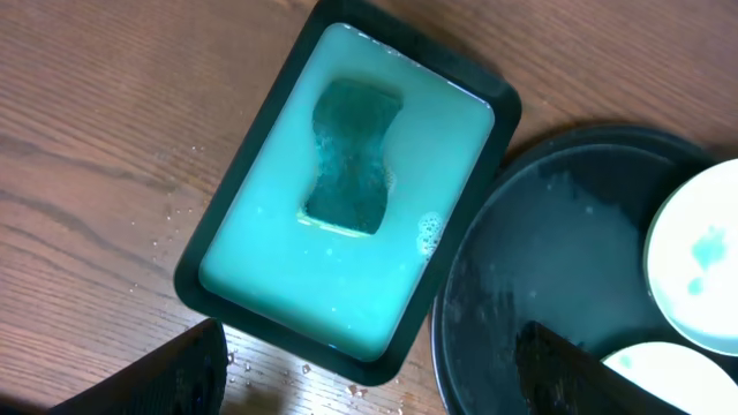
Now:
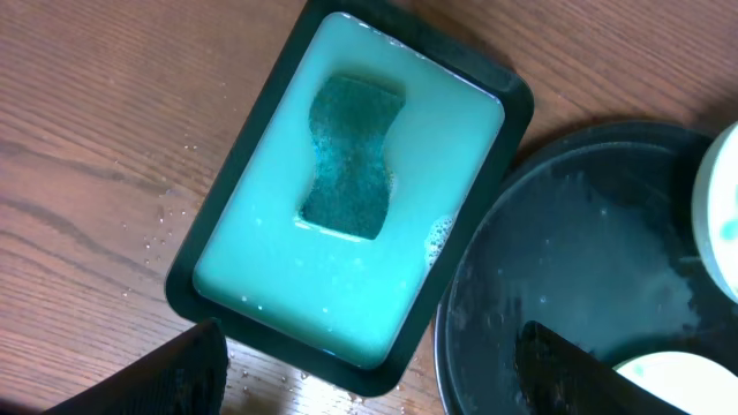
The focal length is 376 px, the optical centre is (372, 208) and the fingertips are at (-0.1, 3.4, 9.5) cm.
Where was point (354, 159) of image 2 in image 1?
[354, 158]
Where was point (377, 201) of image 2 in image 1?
[376, 197]
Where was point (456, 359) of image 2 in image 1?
[452, 351]
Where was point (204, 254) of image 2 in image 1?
[210, 250]
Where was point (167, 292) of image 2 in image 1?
[176, 286]
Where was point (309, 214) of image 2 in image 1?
[312, 210]
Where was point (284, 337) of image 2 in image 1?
[287, 330]
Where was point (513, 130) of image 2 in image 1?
[503, 133]
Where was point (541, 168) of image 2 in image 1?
[529, 169]
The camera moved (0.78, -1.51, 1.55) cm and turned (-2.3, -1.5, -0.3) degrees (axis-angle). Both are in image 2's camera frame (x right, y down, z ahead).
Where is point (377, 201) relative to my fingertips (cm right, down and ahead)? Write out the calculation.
Same point in image 1: (376, 197)
Lens distortion: small
Corrected for the turn = (376, 197) rotated by (2.3, 1.5, 0.3) degrees = (386, 182)
Shift in y = 182 − 201 = -19 px
Pixels from centre = 182 − 208 = -26 px
Depth = (focal length × move down − pixels from centre × move ahead) ÷ shift = (376 × (-1.51) − (-26) × 1.55) ÷ (-19) = (-567.76 − (-40.3)) ÷ (-19) = -527.46 ÷ (-19) = 27.8 cm
Right of the camera = (x − centre x) × depth ÷ focal length = (377 − 372) × 27.8 ÷ 376 = 0.4 cm
Down from the camera = (y − centre y) × depth ÷ focal length = (201 − 208) × 27.8 ÷ 376 = -0.5 cm
From the fingertips = (right, down, depth) − fingertips = (0.4, -0.5, 27.8) − (-0.1, 3.4, 9.5) = (0.5, -3.9, 18.3) cm
Between the fingers? no
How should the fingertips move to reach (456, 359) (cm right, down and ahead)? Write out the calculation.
Same point in image 1: (452, 351)
Lens distortion: small
Corrected for the turn = (452, 351) rotated by (2.3, 1.5, 0.3) degrees = (460, 335)
Shift in y = 335 − 359 = -24 px
Pixels from centre = 335 − 208 = 127 px
Depth = (focal length × move down − pixels from centre × move ahead) ÷ shift = (376 × (-1.51) − 127 × 1.55) ÷ (-24) = (-567.76 − 196.85) ÷ (-24) = -764.61 ÷ (-24) = 31.9 cm
Right of the camera = (x − centre x) × depth ÷ focal length = (456 − 372) × 31.9 ÷ 376 = 7.1 cm
Down from the camera = (y − centre y) × depth ÷ focal length = (359 − 208) × 31.9 ÷ 376 = 12.8 cm
From the fingertips = (right, down, depth) − fingertips = (7.1, 12.8, 31.9) − (-0.1, 3.4, 9.5) = (7.2, 9.4, 22.4) cm
Between the fingers? no
